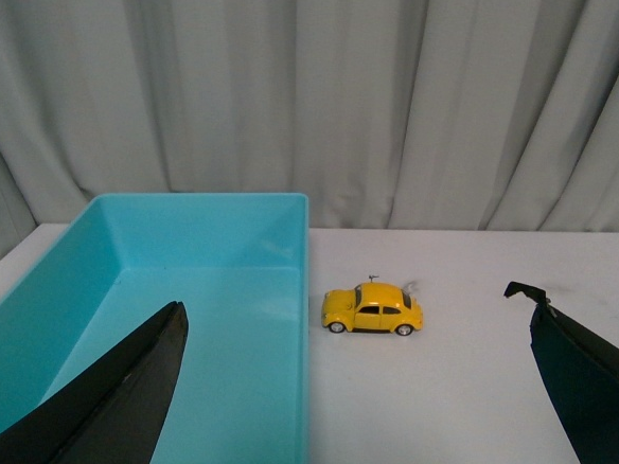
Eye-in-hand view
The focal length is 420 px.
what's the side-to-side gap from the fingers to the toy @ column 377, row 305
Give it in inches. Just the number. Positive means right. +2.2
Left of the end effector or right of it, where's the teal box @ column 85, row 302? left
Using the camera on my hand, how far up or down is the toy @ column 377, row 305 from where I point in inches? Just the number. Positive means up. -8.6
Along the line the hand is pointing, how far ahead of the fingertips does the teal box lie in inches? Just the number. 10.3
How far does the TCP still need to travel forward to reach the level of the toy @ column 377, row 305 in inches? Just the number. 9.6
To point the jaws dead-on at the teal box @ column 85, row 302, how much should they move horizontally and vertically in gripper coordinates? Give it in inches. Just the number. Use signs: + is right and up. (-9.8, -9.1)
